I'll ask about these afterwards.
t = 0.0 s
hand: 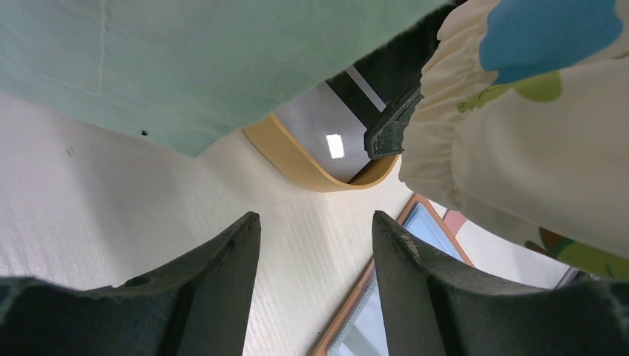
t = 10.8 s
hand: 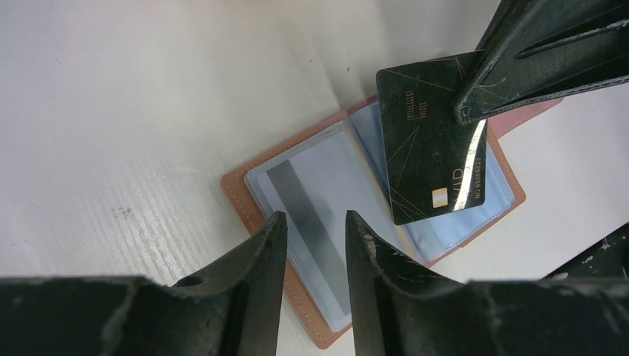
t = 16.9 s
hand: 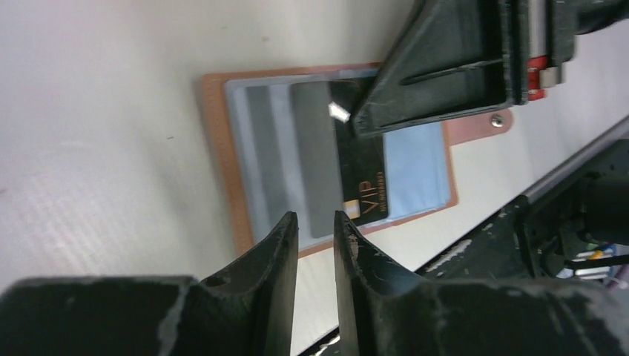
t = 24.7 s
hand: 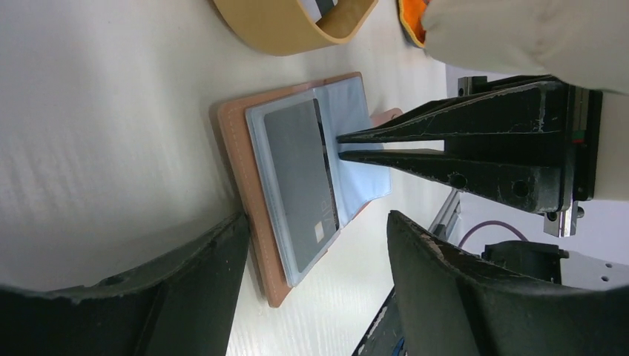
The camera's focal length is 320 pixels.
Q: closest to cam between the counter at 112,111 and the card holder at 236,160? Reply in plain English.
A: The closer one is the counter.
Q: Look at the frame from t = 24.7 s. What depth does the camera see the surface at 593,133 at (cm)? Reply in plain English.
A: Roughly 13.6 cm from the viewpoint.
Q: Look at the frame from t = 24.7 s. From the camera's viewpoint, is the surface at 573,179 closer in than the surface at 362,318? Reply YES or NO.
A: YES
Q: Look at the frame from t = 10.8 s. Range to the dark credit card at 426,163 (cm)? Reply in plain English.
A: Close to 16.4 cm.
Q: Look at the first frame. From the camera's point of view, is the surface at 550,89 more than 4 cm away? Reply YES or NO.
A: YES
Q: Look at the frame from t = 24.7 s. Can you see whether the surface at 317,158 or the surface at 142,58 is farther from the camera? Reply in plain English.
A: It's the surface at 317,158.
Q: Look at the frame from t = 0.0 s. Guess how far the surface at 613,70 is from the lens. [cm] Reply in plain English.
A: About 6.0 cm.
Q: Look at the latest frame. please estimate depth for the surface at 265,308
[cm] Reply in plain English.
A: Estimated at 16.8 cm.
